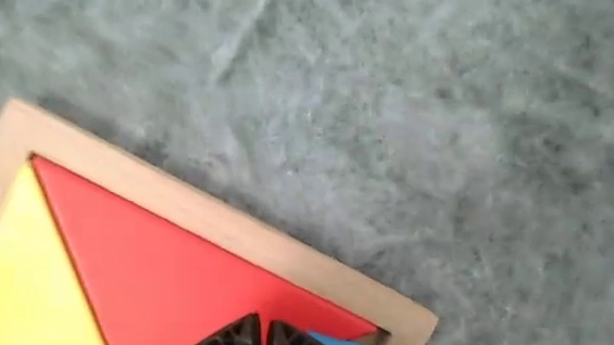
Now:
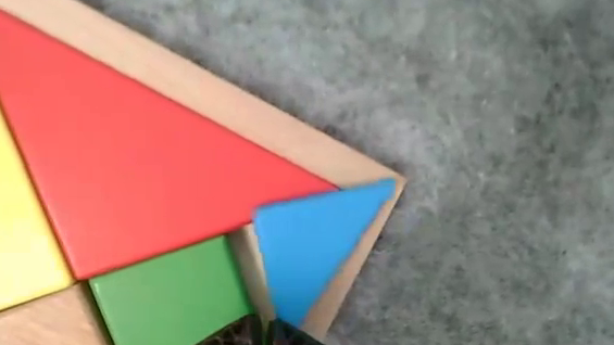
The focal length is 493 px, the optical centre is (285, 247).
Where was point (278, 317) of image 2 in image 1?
out of view
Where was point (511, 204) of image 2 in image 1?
[535, 333]
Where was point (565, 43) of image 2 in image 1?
[594, 188]
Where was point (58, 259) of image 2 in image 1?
out of view
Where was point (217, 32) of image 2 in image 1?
[268, 179]
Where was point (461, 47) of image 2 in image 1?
[494, 192]
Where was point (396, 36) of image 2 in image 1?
[433, 182]
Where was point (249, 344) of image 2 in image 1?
on the gripper
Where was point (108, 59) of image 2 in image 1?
[167, 214]
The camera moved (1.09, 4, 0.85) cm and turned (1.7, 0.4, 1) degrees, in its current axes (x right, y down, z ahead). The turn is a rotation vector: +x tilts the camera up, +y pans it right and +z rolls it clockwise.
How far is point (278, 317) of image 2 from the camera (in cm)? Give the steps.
In image 1: out of view, so can't triangulate
Depth ≈ 13.2 cm
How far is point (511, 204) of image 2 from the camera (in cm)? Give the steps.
In image 1: (535, 333)
Lens distortion: small
Without the rotation = (535, 333) rotated by (-1.7, -0.4, -1) degrees = (534, 343)
Shift in y = 343 - 204 = 139 px
Pixels from centre = 343 - 247 = 96 px
Depth = (focal length · move down - pixels from centre · move ahead) / shift = (493 · 4 - 96 · 0.85) / 139 = (1972 - 81.6) / 139 = 1890.4 / 139 = 13.6 cm
